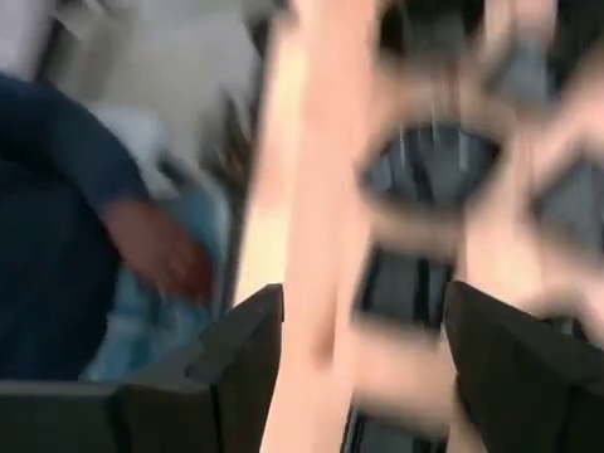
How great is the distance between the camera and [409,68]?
333mm

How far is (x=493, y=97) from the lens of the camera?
0.293 metres

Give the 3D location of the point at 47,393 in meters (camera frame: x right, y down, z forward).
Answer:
(-0.022, 0.014, 0.035)

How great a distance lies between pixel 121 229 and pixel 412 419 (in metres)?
0.345

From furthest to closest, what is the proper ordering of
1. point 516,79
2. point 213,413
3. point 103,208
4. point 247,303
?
point 103,208
point 516,79
point 247,303
point 213,413

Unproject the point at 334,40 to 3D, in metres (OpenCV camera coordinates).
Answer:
(0.030, -0.174, 0.378)

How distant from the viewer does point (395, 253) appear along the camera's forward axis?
11.43 inches

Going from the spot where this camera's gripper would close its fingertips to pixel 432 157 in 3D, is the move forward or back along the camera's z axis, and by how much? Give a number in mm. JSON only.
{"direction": "forward", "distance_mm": 160}

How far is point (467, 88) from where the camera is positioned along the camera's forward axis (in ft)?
0.998

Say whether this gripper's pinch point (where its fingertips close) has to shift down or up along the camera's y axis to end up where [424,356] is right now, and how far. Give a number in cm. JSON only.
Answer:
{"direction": "down", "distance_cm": 6.6}

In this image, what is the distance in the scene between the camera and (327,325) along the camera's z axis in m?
0.298

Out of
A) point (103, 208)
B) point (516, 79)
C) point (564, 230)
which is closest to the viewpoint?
point (564, 230)

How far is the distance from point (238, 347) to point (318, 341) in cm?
23.9

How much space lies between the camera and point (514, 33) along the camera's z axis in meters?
0.301

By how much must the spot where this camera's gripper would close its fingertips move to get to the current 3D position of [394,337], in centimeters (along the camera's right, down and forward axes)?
(4.8, 5.7, 16.5)

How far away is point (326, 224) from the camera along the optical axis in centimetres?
32.3

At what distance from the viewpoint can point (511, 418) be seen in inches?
2.83

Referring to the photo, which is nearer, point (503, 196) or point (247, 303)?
point (247, 303)

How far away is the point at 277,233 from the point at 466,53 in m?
0.210

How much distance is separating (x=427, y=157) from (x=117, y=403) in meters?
0.262

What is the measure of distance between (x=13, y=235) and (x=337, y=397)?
1.207 ft

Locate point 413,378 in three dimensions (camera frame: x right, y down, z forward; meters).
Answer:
(0.073, 0.099, 0.261)

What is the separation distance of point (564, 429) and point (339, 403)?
0.238m

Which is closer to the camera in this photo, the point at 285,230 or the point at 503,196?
the point at 503,196

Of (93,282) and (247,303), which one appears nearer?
(247,303)

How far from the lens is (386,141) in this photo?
30.8cm

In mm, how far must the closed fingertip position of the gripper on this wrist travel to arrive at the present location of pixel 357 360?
188
